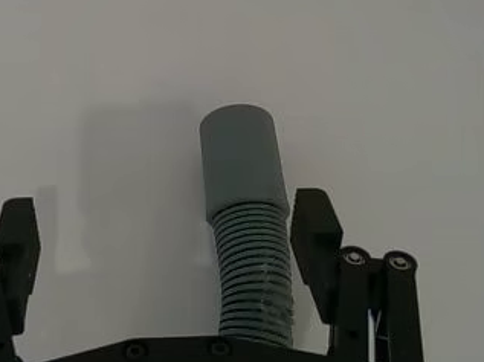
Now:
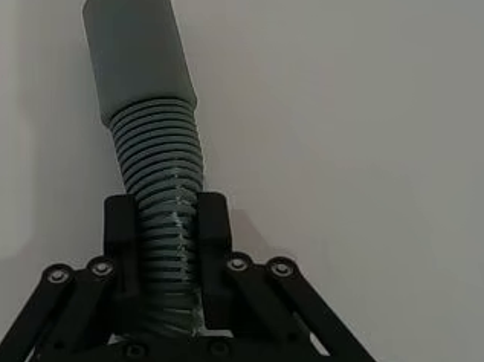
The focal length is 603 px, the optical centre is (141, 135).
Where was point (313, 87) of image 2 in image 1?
[369, 197]
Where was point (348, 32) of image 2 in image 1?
[395, 148]
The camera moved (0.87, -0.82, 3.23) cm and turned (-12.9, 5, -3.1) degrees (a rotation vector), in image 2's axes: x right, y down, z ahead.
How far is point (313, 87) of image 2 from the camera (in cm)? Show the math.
Match in image 1: (369, 197)
Lens distortion: small
Without the rotation = (369, 197) rotated by (12.9, -5, 3.1) degrees = (311, 71)
Disparity in y = 71 − 87 = -16 px
Pixels from centre = 71 − 135 = -64 px
Depth = (focal length × move down − pixels from centre × move ahead) / disparity = (603 × (-0.82) − (-64) × 3.23) / (-16) = (-494.46 − (-206.72)) / (-16) = -287.74 / (-16) = 18.0 cm
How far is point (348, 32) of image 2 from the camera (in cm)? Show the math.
Match in image 1: (395, 148)
Lens distortion: small
Without the rotation = (395, 148) rotated by (12.9, -5, 3.1) degrees = (341, 25)
Disparity in x = 341 − 348 = -7 px, too small to triangulate
Depth by eye ≈ 19.3 cm
